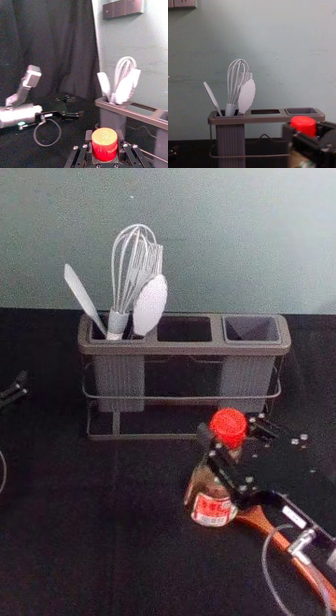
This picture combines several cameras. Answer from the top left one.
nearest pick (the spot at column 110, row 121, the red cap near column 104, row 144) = red cap near column 104, row 144
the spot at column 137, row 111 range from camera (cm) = 31.2
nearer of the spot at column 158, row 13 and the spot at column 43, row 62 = spot at column 158, row 13
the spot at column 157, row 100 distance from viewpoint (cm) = 80.1
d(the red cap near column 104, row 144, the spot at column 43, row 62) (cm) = 80.4
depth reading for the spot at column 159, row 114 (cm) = 27.6
